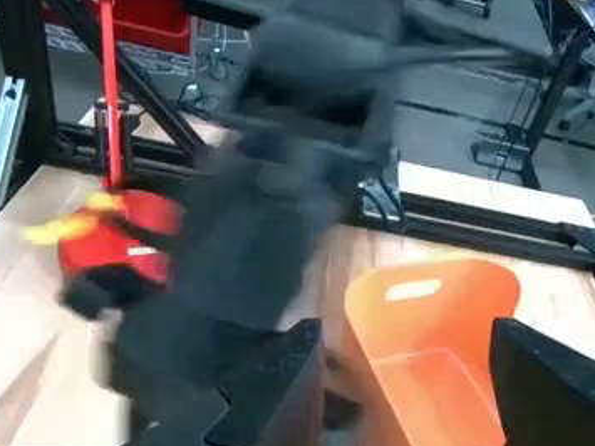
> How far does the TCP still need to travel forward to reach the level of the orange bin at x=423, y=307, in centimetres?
About 37.1 cm
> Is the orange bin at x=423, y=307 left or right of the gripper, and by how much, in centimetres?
Right by 4.5 cm
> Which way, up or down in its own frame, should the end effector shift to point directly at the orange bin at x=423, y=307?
Down
